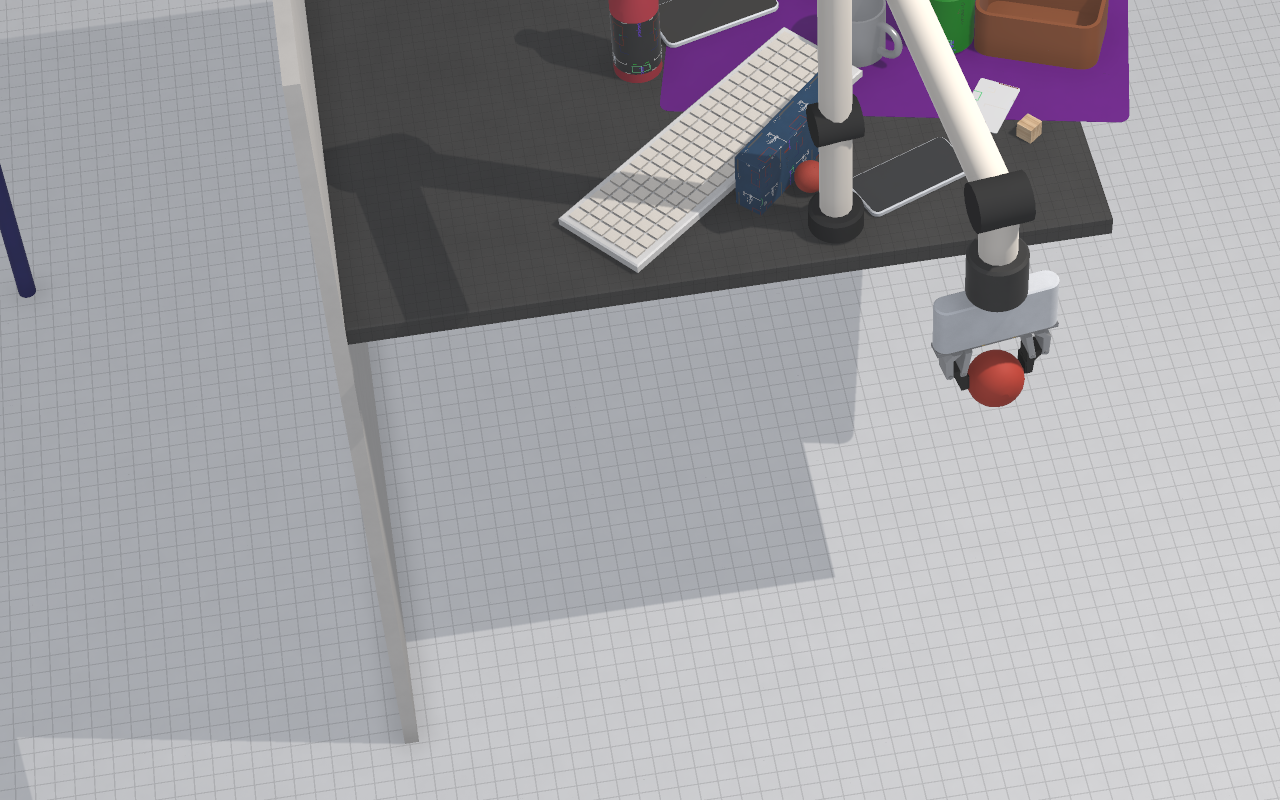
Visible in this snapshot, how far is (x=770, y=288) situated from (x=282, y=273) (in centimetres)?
77.5

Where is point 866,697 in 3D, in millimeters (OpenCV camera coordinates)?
(319, 419, 4637)

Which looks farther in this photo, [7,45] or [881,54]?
[7,45]

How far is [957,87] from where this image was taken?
3320 millimetres

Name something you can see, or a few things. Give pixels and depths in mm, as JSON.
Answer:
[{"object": "phone", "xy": [707, 17], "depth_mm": 4275}, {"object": "card", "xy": [994, 101], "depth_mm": 4161}]

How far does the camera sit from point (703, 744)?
15.092 ft

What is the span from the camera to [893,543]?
481.0cm

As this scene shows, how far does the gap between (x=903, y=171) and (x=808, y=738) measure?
3.020 feet

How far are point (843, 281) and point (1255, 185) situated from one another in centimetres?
68.4

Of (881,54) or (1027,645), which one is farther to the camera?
(1027,645)

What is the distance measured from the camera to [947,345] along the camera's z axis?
11.041 ft

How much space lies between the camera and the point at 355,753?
15.156ft

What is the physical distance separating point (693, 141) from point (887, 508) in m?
0.924

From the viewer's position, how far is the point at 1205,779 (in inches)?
178.01

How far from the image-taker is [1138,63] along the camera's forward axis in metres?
5.422

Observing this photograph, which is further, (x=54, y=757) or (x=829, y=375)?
(x=829, y=375)

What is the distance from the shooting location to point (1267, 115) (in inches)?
209.87

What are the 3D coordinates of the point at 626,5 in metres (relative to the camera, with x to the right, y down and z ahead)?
(-0.017, -0.494, 4.120)
